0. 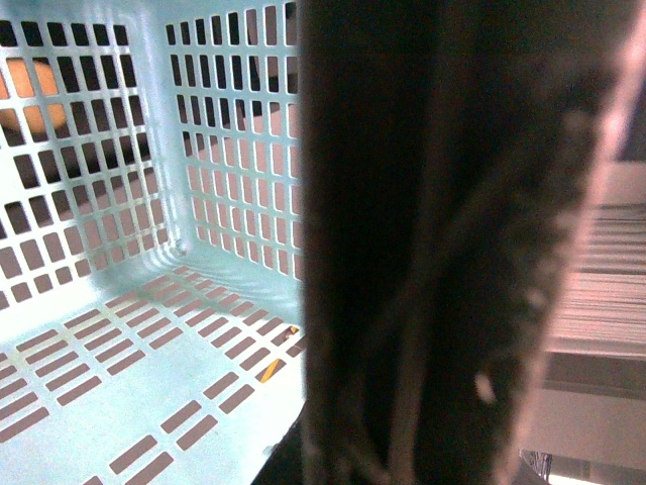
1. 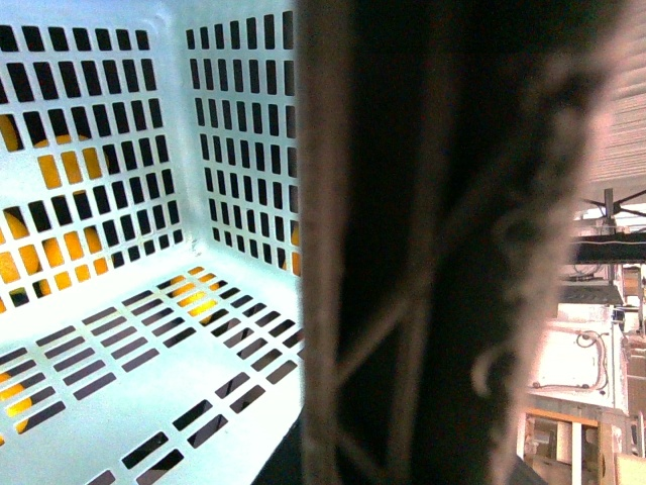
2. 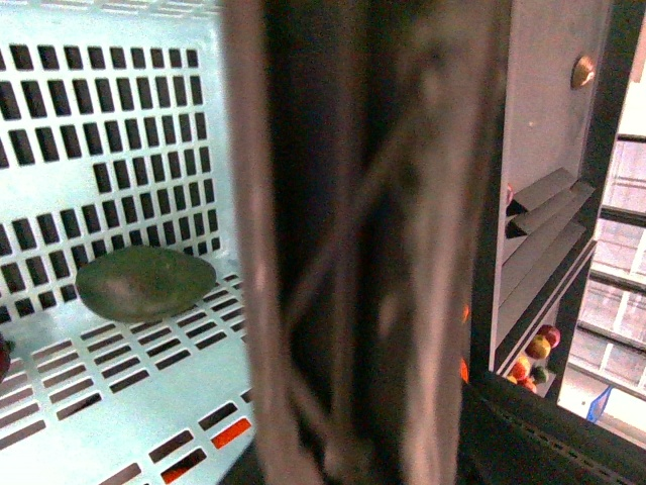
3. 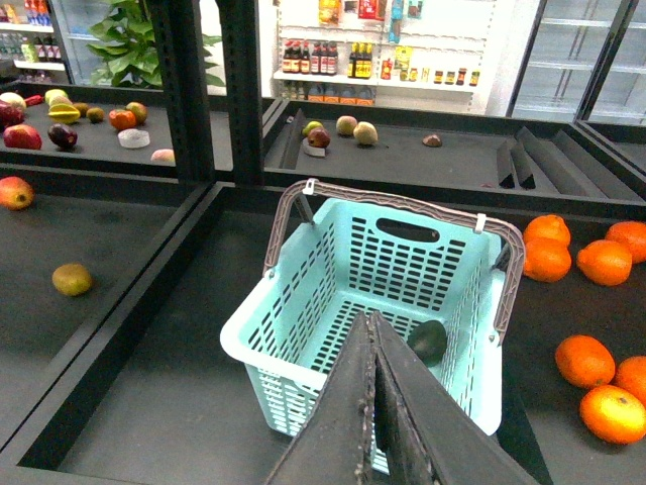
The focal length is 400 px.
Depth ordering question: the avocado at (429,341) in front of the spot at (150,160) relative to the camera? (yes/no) yes
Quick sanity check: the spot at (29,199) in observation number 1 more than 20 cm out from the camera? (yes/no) yes
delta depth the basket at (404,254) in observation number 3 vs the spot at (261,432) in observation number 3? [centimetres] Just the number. 16.3
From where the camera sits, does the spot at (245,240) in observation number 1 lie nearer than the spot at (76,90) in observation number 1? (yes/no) no
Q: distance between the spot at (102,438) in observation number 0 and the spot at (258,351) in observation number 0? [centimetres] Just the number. 10.0
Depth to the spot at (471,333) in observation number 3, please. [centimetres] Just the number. 51.4
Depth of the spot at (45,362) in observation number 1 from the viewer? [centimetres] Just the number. 24.9
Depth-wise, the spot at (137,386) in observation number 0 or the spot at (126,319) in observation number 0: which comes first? spot at (137,386) in observation number 0
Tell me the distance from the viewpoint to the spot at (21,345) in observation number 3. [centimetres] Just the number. 63.4
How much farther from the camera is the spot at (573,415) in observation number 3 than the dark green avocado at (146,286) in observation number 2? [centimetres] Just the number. 28.9
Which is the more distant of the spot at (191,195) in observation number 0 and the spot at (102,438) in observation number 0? spot at (191,195) in observation number 0
